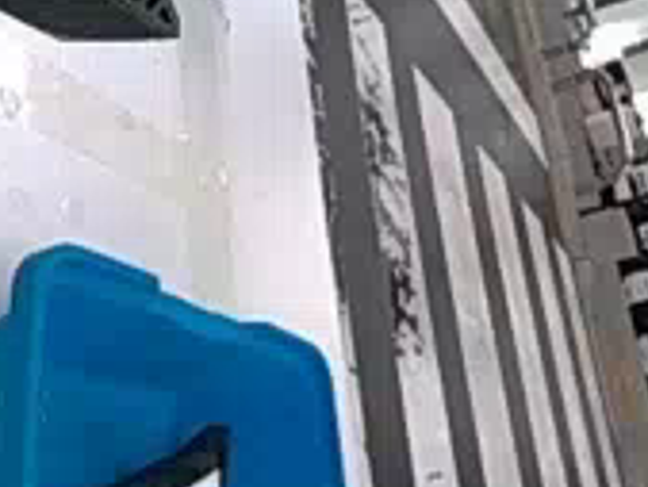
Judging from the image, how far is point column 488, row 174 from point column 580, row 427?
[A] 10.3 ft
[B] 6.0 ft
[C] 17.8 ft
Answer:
B
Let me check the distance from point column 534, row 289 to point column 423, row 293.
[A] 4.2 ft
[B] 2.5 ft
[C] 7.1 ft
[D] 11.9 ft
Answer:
C
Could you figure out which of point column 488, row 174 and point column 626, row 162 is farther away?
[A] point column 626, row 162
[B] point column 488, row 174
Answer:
A
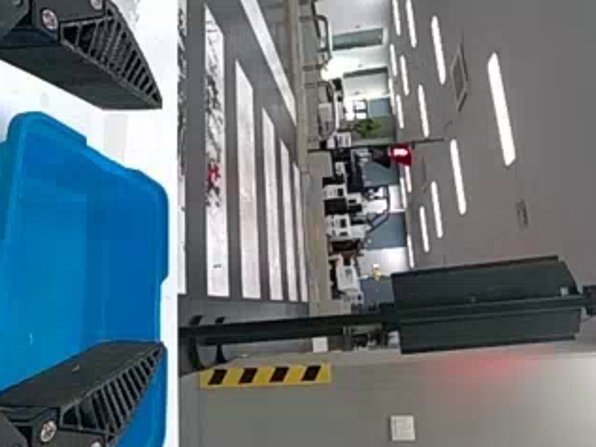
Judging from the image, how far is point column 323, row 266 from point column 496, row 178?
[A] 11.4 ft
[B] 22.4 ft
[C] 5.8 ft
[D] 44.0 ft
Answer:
A
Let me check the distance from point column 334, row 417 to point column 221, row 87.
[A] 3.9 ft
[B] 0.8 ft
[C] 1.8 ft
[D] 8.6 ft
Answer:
D
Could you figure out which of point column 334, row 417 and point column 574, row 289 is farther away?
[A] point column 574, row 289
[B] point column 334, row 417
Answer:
B
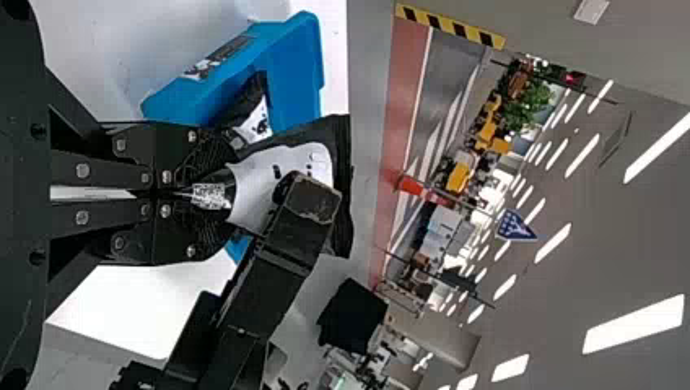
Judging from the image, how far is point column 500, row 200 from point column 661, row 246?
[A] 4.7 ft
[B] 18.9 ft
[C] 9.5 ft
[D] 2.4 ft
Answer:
B
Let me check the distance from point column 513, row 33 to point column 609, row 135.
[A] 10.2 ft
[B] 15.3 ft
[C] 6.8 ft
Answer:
B
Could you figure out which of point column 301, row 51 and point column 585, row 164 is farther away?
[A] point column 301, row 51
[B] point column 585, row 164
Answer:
B
